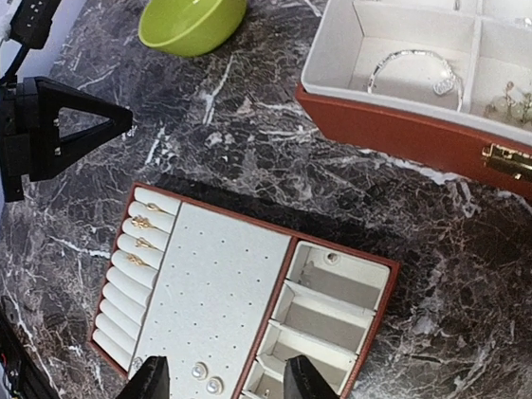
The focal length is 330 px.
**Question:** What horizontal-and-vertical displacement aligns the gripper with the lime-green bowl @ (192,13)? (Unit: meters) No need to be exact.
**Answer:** left by 0.04 m, up by 0.14 m

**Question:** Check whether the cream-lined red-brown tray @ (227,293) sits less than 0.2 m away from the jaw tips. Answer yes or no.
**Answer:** yes

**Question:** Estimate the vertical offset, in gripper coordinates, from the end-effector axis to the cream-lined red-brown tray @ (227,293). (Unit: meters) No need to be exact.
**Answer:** down by 0.05 m

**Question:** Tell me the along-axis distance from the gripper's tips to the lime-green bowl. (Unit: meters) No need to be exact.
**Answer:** 0.30 m

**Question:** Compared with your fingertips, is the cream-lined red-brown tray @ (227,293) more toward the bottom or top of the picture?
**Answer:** top

